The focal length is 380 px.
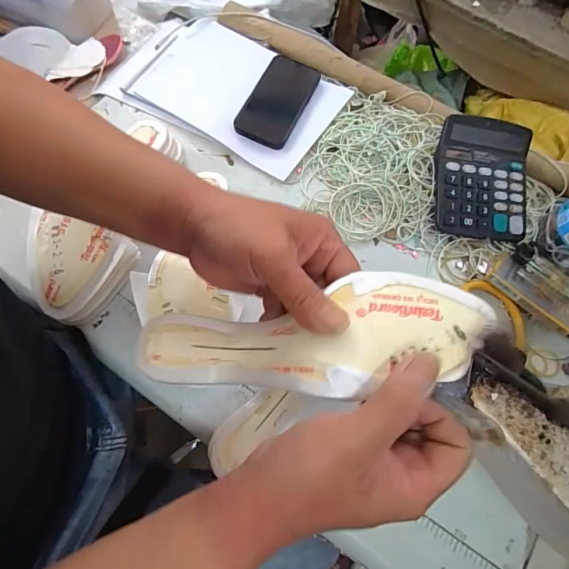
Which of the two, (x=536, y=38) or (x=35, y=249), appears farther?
(x=536, y=38)

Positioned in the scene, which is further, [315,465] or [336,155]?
[336,155]

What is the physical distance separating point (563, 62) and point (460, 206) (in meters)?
0.549

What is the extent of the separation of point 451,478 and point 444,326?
0.282 feet

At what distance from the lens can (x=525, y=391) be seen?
0.741 feet

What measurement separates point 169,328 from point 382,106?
0.437 m

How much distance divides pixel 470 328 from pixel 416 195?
0.283m

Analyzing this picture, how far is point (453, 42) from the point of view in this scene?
2.697 feet

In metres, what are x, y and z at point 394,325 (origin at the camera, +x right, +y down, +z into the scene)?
(0.069, 0.026, 0.237)

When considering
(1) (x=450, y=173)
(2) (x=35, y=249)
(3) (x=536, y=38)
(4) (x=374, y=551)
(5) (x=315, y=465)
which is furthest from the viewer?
(3) (x=536, y=38)

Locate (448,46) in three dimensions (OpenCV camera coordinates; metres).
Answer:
(0.366, -0.530, 0.841)

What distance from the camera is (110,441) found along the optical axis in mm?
418

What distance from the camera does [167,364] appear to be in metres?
0.275

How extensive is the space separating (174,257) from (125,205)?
0.433ft

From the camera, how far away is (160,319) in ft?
0.959

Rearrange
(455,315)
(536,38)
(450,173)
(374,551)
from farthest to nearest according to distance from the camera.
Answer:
(536,38)
(450,173)
(374,551)
(455,315)

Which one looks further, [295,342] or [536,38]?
[536,38]

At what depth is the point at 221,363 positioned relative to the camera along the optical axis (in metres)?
0.268

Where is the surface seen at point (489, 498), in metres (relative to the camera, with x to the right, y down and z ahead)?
(0.197, 0.206, 0.363)

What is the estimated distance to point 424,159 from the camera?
482 mm

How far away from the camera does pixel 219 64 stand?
701 millimetres

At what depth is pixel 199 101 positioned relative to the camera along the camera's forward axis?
0.752 m

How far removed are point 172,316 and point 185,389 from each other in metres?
0.137
